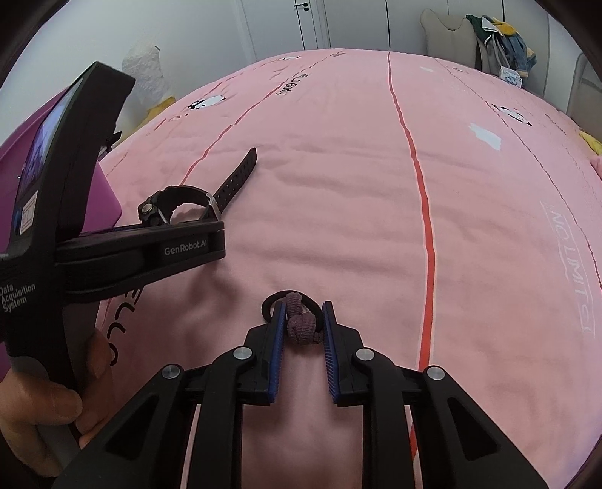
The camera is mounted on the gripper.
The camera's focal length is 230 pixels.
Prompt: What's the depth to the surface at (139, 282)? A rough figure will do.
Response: Around 7 cm.

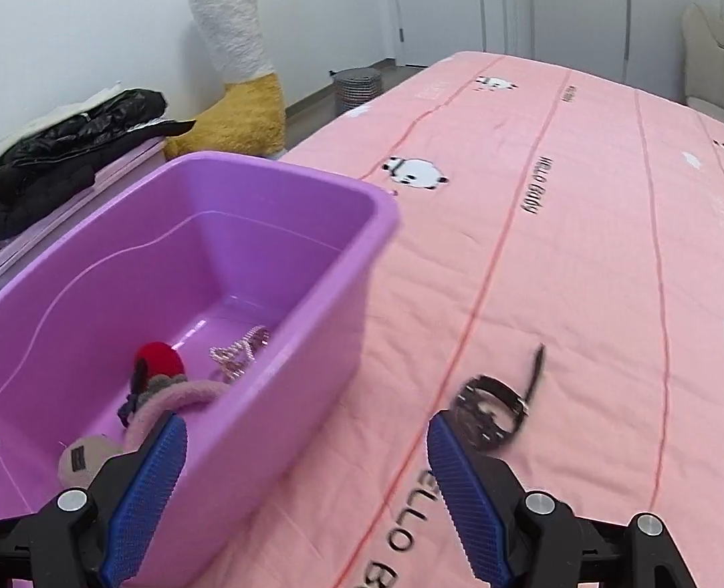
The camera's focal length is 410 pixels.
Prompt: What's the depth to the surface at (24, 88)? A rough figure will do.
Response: Around 95 cm.

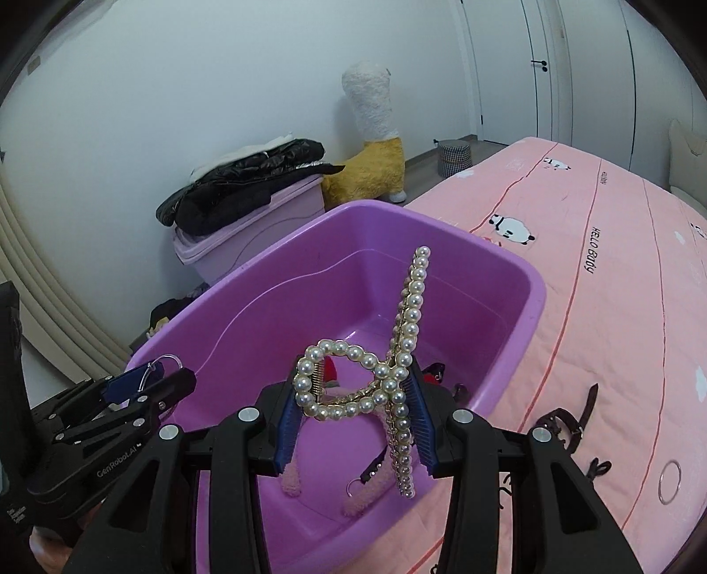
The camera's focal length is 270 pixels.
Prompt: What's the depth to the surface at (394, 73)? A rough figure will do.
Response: Around 154 cm.

